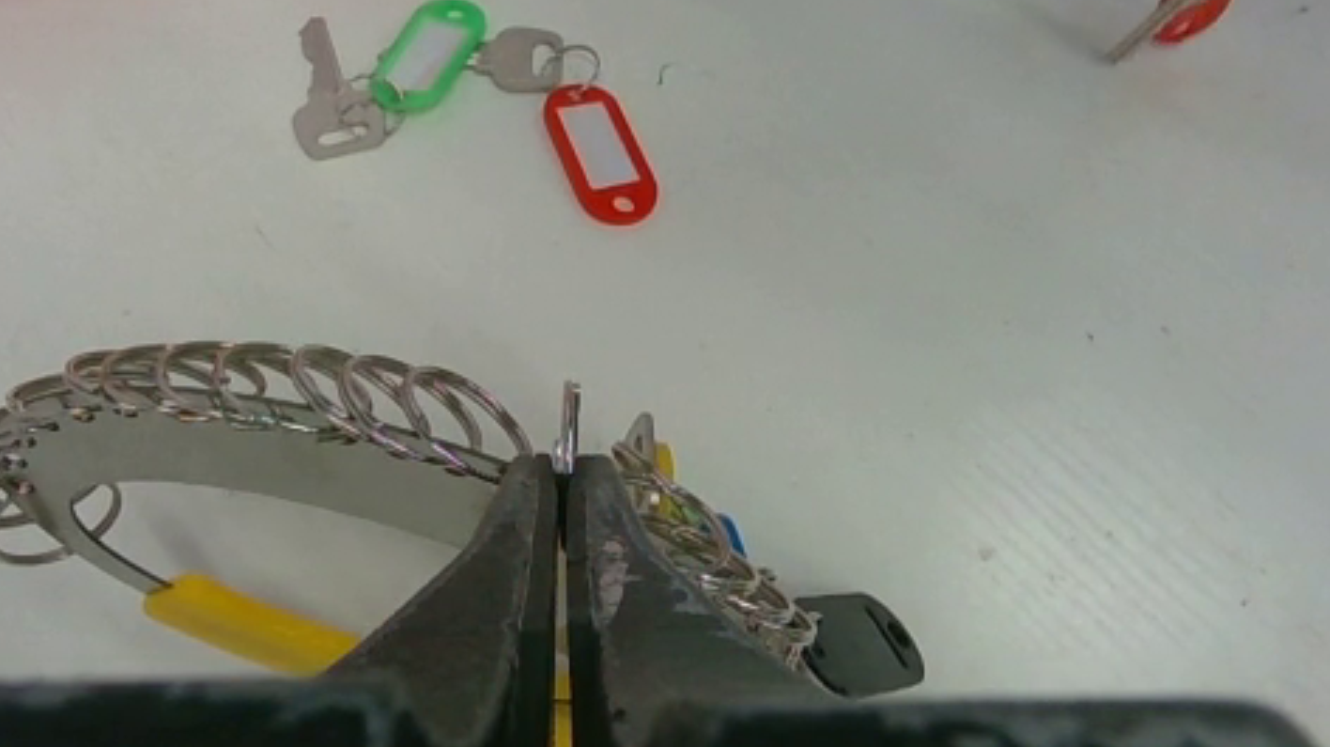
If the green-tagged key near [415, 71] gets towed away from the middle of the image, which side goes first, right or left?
left
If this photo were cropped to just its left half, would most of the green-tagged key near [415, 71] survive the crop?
yes
